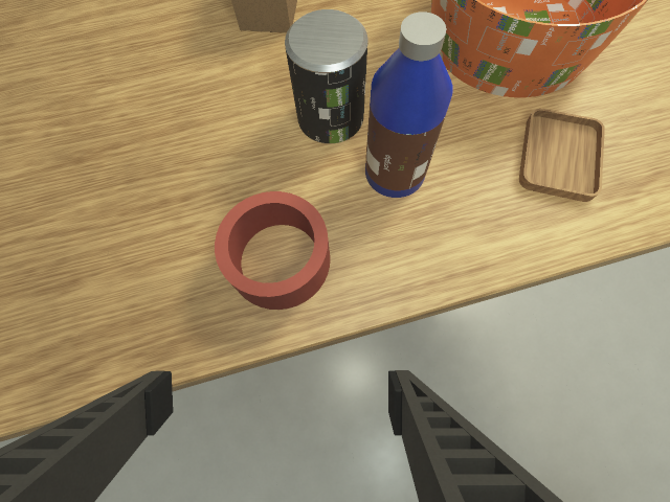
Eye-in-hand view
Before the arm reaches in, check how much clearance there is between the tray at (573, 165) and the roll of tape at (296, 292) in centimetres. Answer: 21.0
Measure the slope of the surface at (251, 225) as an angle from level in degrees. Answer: 90
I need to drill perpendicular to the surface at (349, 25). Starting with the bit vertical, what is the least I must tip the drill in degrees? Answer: 0
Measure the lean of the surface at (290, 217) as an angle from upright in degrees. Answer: 0
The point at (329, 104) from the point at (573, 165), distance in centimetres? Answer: 26.3
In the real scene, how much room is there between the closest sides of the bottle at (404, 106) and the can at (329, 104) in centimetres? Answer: 2.9
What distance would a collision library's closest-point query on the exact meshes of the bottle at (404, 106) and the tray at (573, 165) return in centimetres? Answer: 9.7
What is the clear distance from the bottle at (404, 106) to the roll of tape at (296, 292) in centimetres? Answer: 7.3
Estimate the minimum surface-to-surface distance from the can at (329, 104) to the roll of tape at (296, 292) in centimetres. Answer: 8.9
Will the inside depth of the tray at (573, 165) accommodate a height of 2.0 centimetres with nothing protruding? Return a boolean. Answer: false
